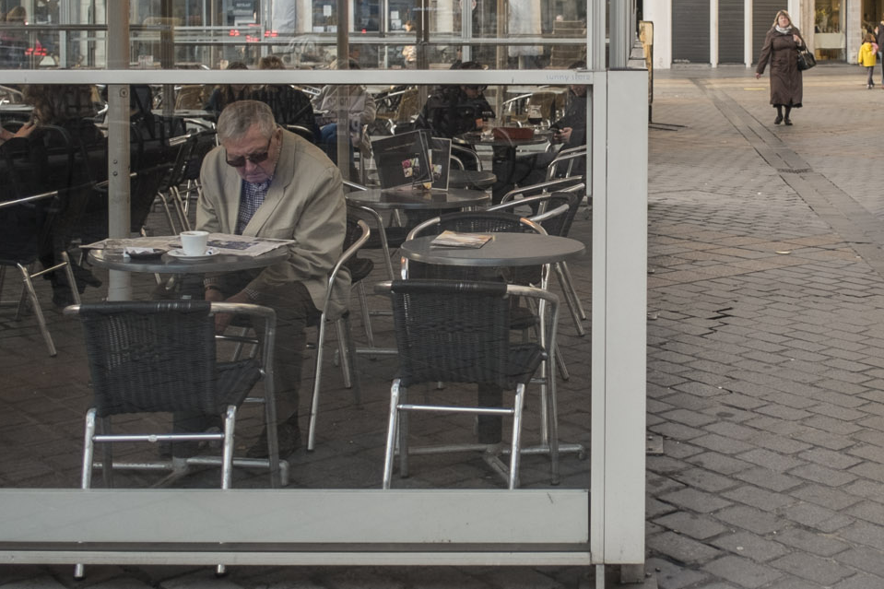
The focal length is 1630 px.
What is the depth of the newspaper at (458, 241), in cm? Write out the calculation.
Opposite edges: (433, 239), (492, 240)
True size ≈ 16.8 cm
Size in pixels = √((492 - 433)² + (240 - 239)²) = 59 px
Distance = focal length × true size / size in pixels = 1630 × 16.8 / 59 = 464.1 cm
